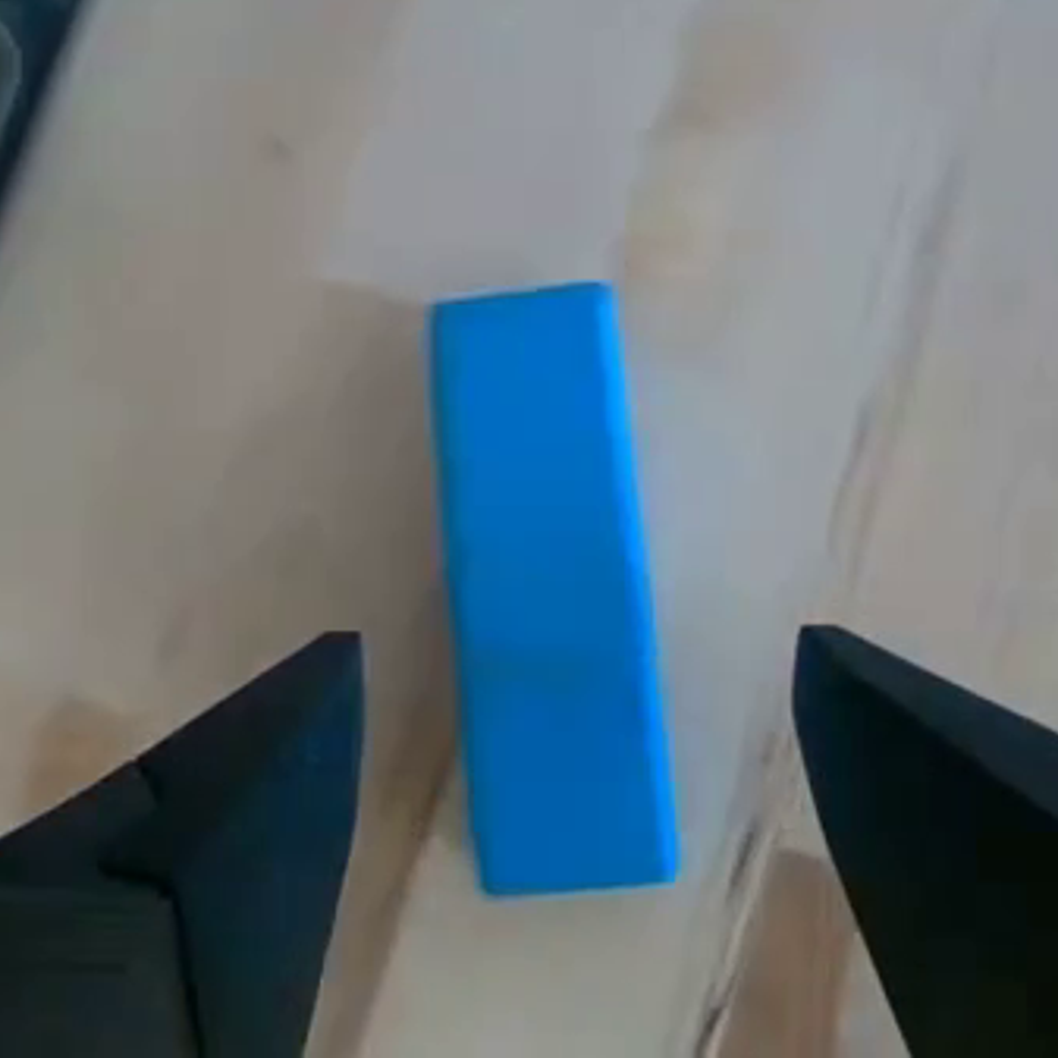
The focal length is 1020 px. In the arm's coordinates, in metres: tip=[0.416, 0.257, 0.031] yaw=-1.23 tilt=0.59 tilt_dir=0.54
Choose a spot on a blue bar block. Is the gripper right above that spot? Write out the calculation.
Blue bar block: at (550, 582)
Going straight down, the gripper lands at: (598, 676)
Gap right in the image ≈ -0.005 m
Gap up in the image ≈ 0.012 m
Image right, in the arm's axes = (cos(yaw), sin(yaw)) = (cos(-1.23), sin(-1.23)) = (0.334, -0.942)
Image up, in the arm's axes = (-sin(yaw), cos(yaw)) = (0.942, 0.334)
Move = gap right · image right + gap up · image up = -0.005 · (0.334, -0.942) + 0.012 · (0.942, 0.334) = (0.010, 0.009) m
New position = tip + move = (0.416, 0.257) + (0.010, 0.009) = (0.426, 0.266) m
Length of the move = √(0.010² + 0.009²) = 0.013 m
Lined up (within 0.02 m)? 0.013 < 0.02, so yes
